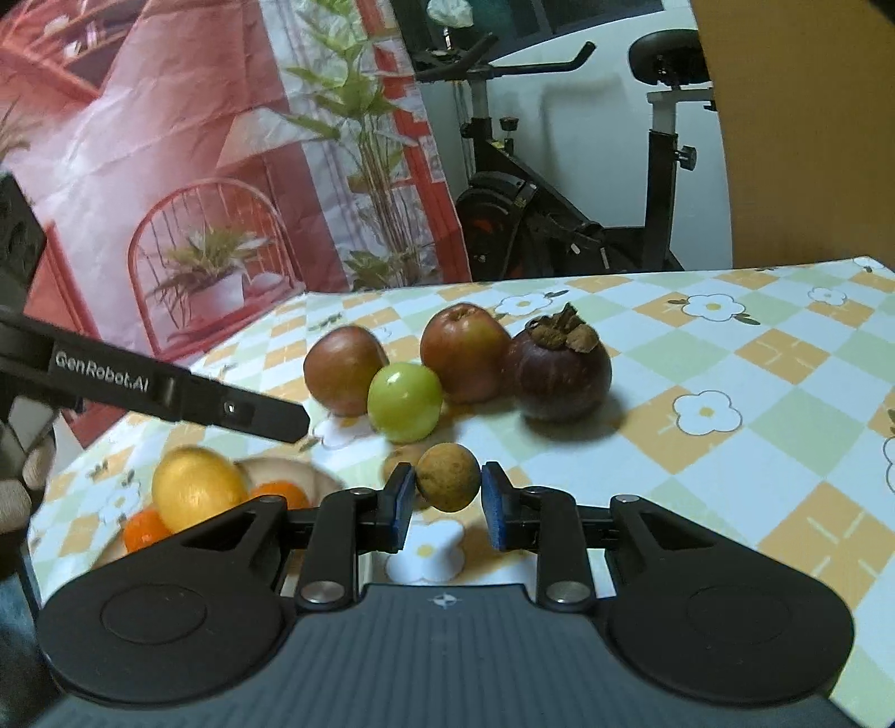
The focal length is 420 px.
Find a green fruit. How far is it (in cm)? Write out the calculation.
Position in the image: (405, 397)
Endpoints: (405, 362), (405, 443)
Size in pixels = 443 - 362 = 81 px
True size ≈ 4.5 cm
Distance from the camera = focal length · true size / size in pixels = 420 · 4.5 / 81 = 23.3 cm
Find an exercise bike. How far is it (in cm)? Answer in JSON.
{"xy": [520, 228], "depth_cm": 110.6}
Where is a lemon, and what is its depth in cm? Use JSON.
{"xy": [197, 484], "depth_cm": 17.8}
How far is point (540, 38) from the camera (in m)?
1.010
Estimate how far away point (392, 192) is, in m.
1.031
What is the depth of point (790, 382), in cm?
18.3
